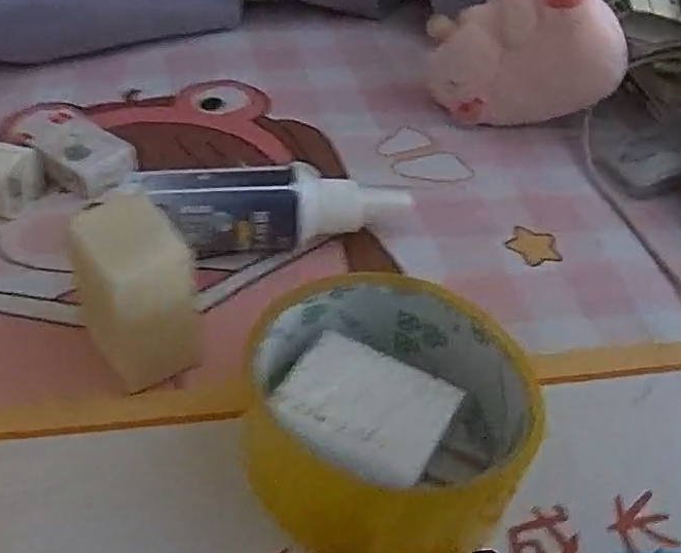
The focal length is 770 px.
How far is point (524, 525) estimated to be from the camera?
227 mm

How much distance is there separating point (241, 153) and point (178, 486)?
181 millimetres

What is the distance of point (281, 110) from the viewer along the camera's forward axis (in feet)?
1.277

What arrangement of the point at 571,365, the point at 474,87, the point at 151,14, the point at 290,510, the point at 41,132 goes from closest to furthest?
the point at 290,510
the point at 571,365
the point at 41,132
the point at 474,87
the point at 151,14

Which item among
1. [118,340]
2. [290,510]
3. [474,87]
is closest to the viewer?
[290,510]

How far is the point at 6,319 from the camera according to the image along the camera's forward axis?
26.9 cm

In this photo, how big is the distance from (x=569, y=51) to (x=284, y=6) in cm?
20.9

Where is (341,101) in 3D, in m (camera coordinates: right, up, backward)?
(0.002, 0.093, -0.401)

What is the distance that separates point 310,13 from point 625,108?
0.206 meters

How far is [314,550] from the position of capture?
214 mm

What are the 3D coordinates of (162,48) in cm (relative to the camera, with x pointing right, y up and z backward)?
(-10.1, 13.7, -43.3)

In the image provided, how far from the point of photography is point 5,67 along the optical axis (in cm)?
41.3

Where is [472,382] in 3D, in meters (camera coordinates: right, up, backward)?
(0.041, -0.032, -0.234)

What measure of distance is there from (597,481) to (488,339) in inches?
2.57

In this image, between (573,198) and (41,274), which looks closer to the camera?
(41,274)

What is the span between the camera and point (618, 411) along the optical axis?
26.5 cm

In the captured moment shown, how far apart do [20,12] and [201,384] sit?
0.865 feet

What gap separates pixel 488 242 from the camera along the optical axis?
0.326 metres

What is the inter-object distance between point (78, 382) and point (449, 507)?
5.29 inches

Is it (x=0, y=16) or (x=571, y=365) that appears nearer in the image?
(x=571, y=365)

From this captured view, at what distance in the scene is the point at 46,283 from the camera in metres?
0.284

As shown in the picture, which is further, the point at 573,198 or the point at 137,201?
the point at 573,198

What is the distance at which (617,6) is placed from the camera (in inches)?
15.31
